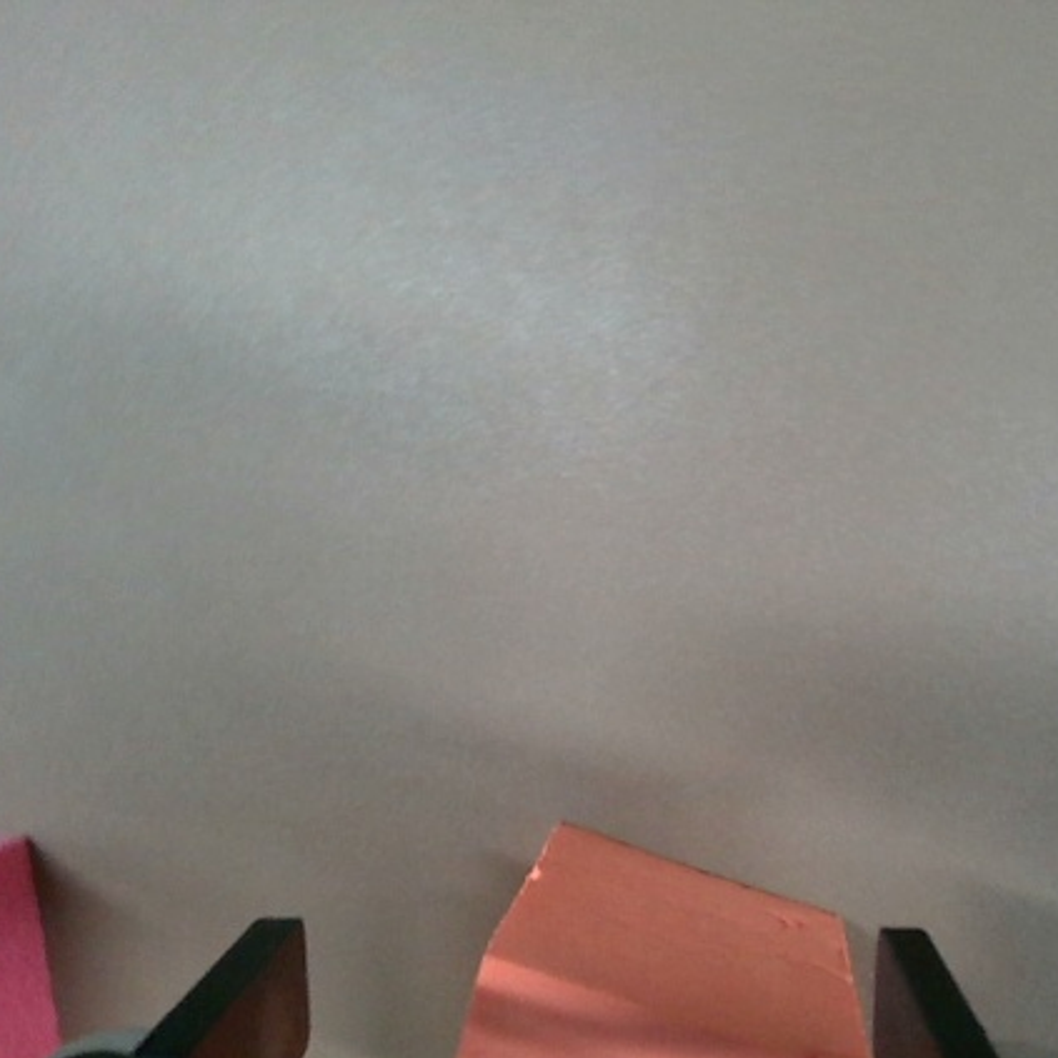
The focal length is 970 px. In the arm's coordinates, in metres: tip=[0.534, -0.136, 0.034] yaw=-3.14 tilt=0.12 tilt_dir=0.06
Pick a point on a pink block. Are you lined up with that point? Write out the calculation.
Pink block: at (664, 1049)
Where the gripper would land: (592, 977)
Error right in the image ≈ 0.015 m
Error up in the image ≈ 0.001 m
Image right, in the arm's axes = (cos(yaw), sin(yaw)) = (cos(-3.14), sin(-3.14)) = (-1.000, -0.002)
Image up, in the arm's axes = (-sin(yaw), cos(yaw)) = (0.002, -1.000)
Move = error right × image right + error up × image up = 0.015 × (-1.000, -0.002) + 0.001 × (0.002, -1.000) = (-0.015, -0.001) m
New position = tip + move = (0.534, -0.136) + (-0.015, -0.001) = (0.519, -0.137) m
Distance to move = √((-0.015)² + (-0.001)²) = 0.015 m
Lined up (within 0.02 m)? 0.015 < 0.02, so yes
